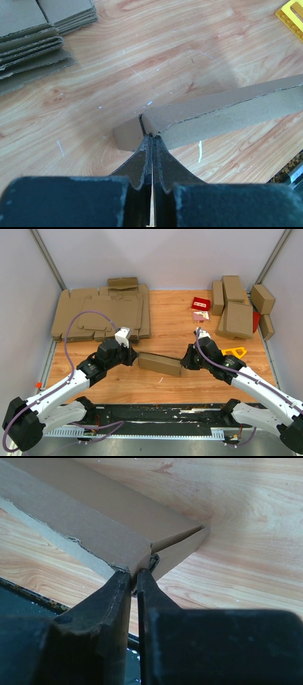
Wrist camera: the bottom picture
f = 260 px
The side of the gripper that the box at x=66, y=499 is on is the left.
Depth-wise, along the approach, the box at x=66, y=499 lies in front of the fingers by 4.4 centimetres.
